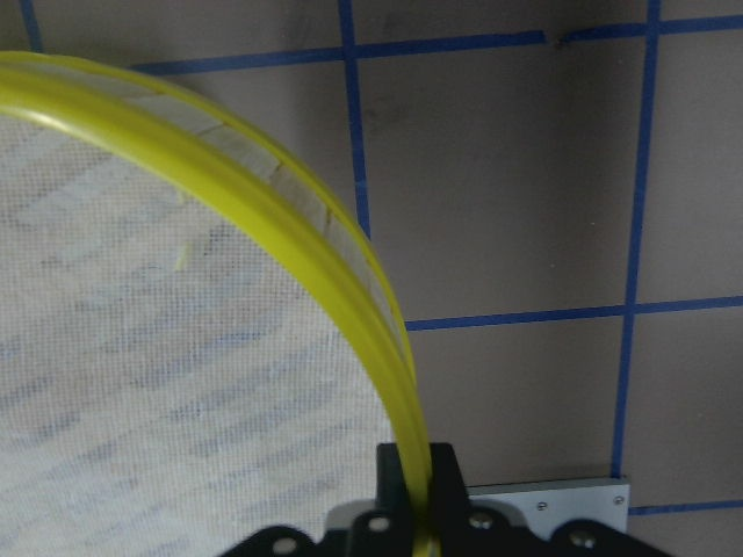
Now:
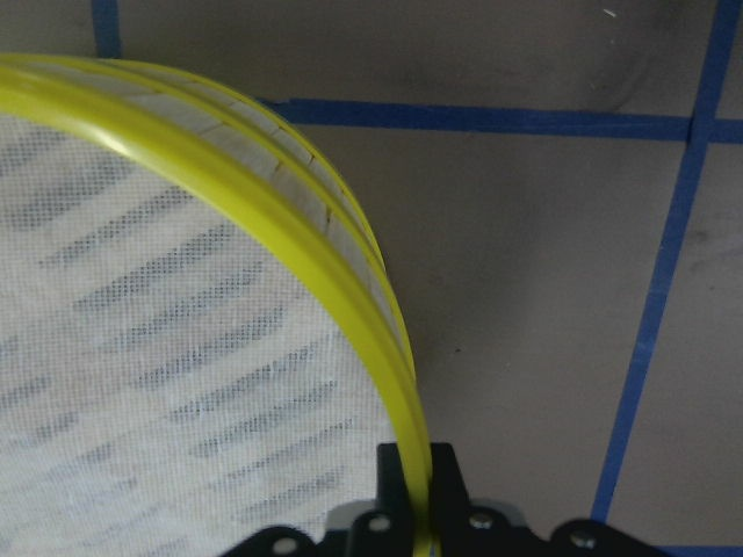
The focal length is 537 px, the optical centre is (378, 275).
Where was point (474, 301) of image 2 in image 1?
hidden
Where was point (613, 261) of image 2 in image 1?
[326, 134]
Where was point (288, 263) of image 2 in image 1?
moved
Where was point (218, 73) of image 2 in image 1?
[94, 58]
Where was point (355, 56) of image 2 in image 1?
[159, 39]
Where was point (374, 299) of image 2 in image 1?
moved
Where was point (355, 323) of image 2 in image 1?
moved
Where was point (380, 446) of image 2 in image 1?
moved
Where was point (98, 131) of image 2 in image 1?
moved
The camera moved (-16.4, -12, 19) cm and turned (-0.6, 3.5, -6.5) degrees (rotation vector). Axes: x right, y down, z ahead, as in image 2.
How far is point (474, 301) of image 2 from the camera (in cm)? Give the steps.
In image 1: hidden, so can't triangulate
Depth ~ 25.2 cm
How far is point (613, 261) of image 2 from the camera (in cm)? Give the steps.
In image 1: (326, 134)
Lens distortion: small
Corrected for the turn = (326, 134) rotated by (0.6, -3.5, 6.5) degrees = (309, 120)
Shift in x = 309 - 613 = -304 px
Pixels from centre = 309 - 378 = -69 px
Depth = (focal length * move right - pixels from centre * move ahead) / shift = (537 * (-16.4) - (-69) * 19) / (-304) = (-8806.8 - (-1311)) / (-304) = -7495.8 / (-304) = 24.7 cm
